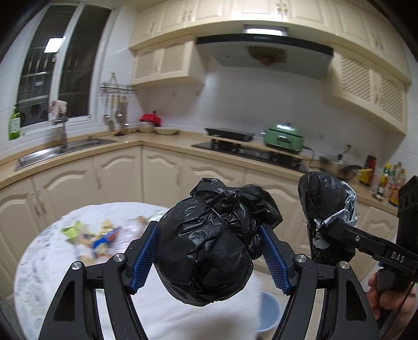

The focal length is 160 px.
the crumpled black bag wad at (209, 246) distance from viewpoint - 0.083 m.
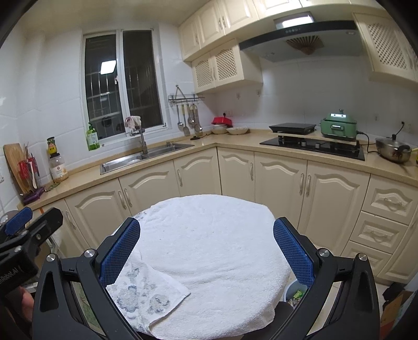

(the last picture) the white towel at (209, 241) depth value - 0.432 m.
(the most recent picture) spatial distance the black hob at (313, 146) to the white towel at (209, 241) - 0.876 m.
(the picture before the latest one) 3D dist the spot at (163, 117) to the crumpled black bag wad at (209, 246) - 1.924 m.
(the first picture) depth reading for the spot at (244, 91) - 1.298 m.
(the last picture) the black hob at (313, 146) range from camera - 0.851 m.
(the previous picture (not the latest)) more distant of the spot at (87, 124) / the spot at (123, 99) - The spot at (123, 99).
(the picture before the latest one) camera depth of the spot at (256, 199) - 0.115 m.
